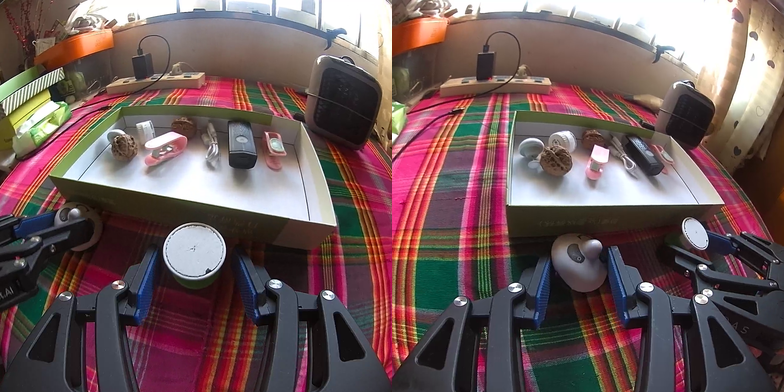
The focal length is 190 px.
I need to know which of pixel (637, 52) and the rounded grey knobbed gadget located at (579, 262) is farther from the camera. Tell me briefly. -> Pixel (637, 52).
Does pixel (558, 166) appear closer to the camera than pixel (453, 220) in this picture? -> no
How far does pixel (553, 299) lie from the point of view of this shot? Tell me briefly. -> Roughly 0.105 metres from the viewpoint.
